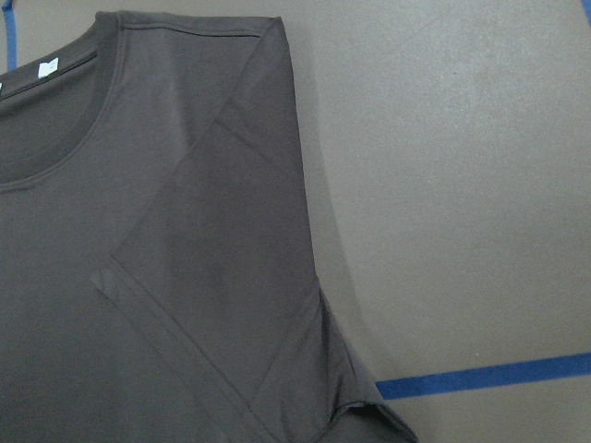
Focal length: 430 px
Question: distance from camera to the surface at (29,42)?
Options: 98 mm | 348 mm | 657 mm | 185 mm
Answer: 348 mm

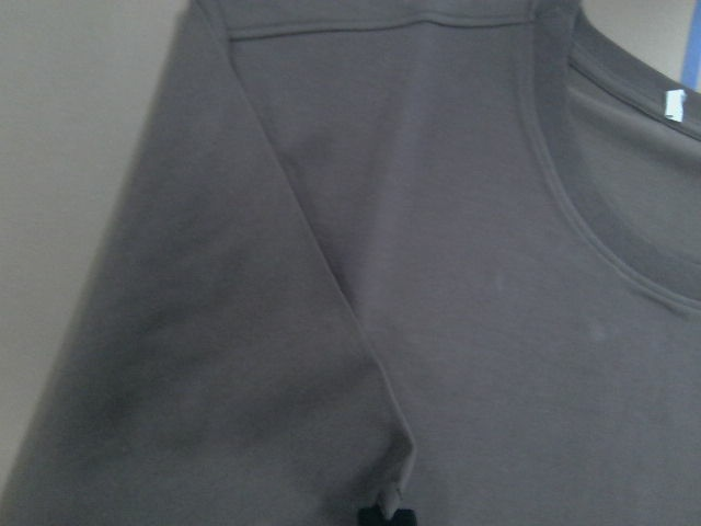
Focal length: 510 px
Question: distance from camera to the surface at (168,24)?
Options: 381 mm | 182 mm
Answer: 182 mm

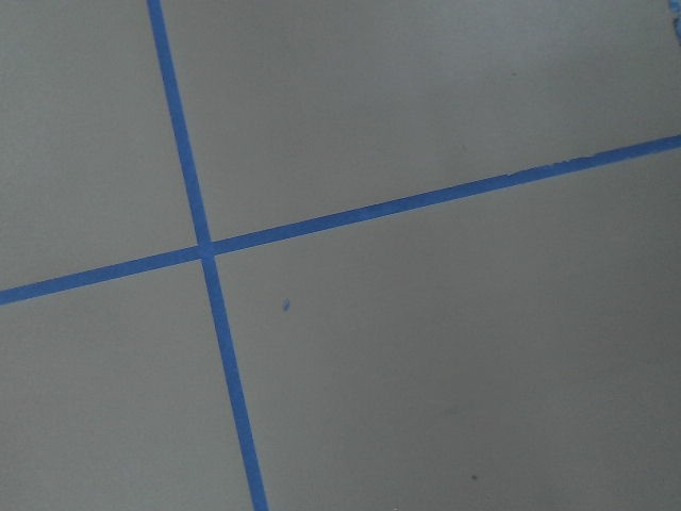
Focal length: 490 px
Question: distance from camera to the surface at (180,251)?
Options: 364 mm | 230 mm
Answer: 364 mm

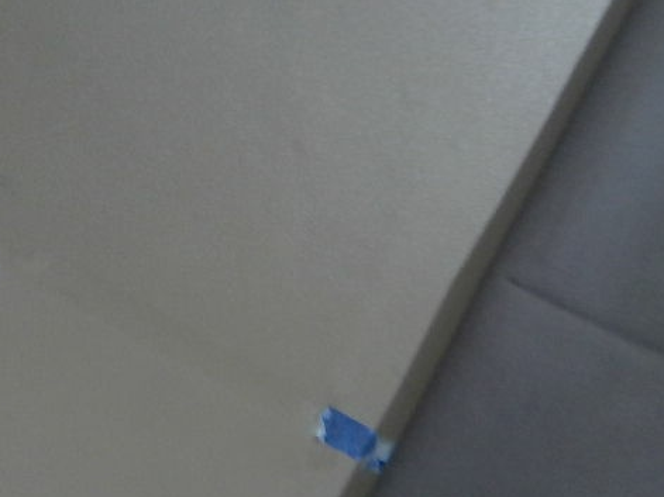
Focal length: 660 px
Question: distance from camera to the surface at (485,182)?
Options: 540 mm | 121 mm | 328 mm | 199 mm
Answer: 199 mm

